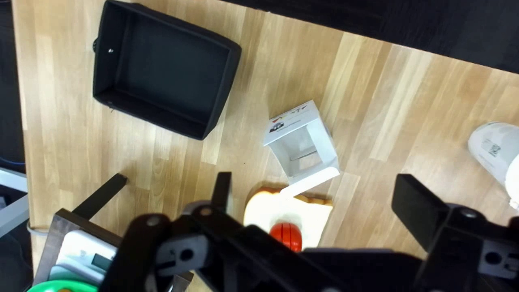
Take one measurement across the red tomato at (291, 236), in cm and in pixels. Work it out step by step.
Physical size ≈ 4.9 cm
Endpoints: (274, 224), (301, 243)
Size in the image = √((301 − 274)² + (243 − 224)²) = 33 px
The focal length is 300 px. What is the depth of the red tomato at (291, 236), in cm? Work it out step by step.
Depth = focal length × physical size ÷ size in the image = 300 × 4.9 ÷ 33 = 44.5 cm
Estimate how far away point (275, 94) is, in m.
0.439
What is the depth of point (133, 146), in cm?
49.9
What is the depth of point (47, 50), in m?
0.455
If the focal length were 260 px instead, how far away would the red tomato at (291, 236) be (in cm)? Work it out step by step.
Depth = focal length × physical size ÷ size in the image = 260 × 4.9 ÷ 33 = 38.6 cm
